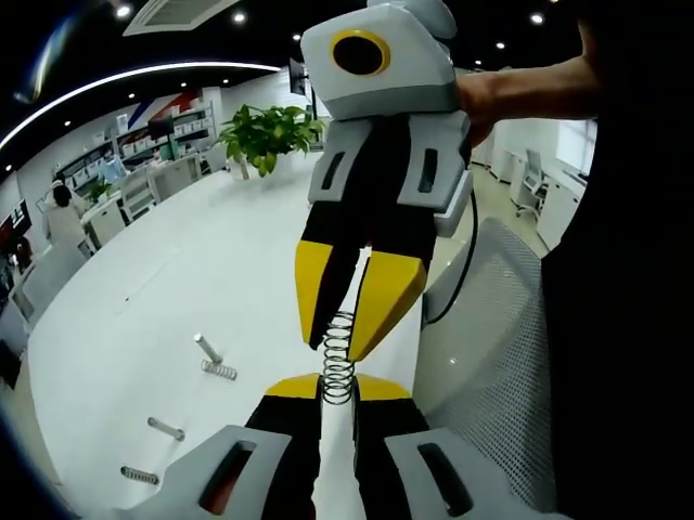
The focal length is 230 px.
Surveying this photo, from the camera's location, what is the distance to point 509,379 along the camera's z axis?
157 millimetres

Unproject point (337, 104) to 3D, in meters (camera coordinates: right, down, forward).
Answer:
(-0.002, -0.095, 0.106)

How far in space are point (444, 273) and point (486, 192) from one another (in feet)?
11.778

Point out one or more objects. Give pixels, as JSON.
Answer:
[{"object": "short steel coil spring", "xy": [339, 358]}]

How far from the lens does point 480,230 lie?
0.260 meters

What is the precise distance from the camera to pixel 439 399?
22.0cm

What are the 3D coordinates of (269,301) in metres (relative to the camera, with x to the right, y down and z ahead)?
(-0.113, 0.049, 0.349)

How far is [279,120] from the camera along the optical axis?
61.2cm

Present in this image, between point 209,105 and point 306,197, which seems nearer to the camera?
point 306,197

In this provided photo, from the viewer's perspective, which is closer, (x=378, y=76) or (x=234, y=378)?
(x=378, y=76)

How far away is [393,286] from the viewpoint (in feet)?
0.274

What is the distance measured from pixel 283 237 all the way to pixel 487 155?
18.326 feet

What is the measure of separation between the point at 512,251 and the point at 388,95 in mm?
214

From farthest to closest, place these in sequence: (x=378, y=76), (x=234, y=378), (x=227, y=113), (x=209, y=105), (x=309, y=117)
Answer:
1. (x=227, y=113)
2. (x=209, y=105)
3. (x=309, y=117)
4. (x=234, y=378)
5. (x=378, y=76)

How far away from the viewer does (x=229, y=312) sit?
33.2 centimetres

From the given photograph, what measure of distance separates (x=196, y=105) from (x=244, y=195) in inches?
246.52

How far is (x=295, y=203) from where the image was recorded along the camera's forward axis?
2.141 feet

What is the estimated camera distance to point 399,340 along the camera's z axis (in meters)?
0.286
